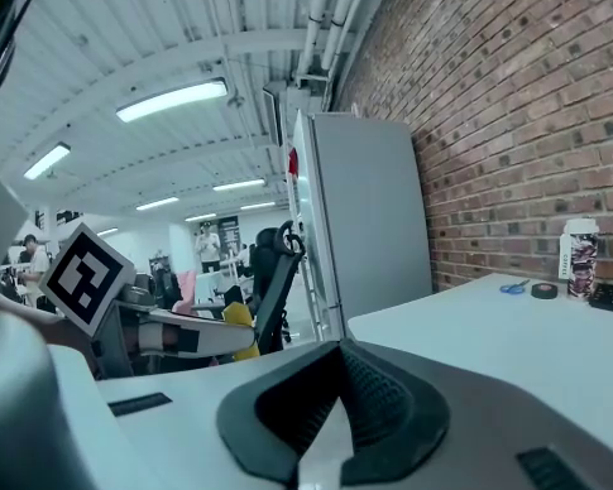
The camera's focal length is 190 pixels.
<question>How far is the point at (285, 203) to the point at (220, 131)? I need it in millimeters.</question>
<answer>about 1678 mm</answer>
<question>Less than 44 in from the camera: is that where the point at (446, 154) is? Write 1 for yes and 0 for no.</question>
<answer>1</answer>
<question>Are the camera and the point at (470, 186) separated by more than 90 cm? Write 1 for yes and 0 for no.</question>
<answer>0</answer>
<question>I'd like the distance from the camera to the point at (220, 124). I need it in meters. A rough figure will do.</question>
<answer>about 2.65 m</answer>
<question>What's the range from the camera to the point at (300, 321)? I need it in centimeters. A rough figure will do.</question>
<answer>about 257 cm</answer>
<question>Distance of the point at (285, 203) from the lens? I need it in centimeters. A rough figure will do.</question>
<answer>about 360 cm</answer>
